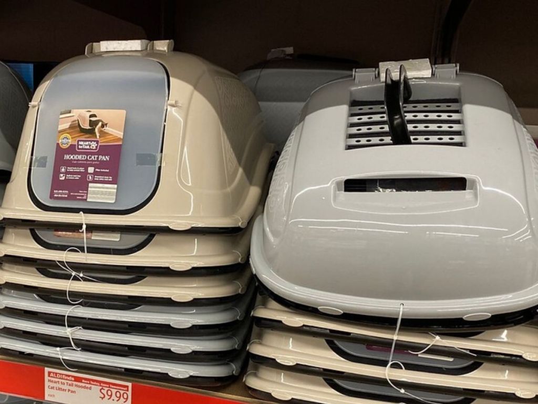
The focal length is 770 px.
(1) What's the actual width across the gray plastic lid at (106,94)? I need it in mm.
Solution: Roughly 252 millimetres.
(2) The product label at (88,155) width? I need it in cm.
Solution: Close to 10.1 centimetres.
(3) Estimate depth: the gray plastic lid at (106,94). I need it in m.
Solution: That's 1.233 metres.
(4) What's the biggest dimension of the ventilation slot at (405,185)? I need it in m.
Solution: I make the ventilation slot at (405,185) about 0.169 metres.
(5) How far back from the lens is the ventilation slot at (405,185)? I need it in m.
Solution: Approximately 1.065 metres.
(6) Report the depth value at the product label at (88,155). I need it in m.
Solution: Somewhere near 1.205 metres.
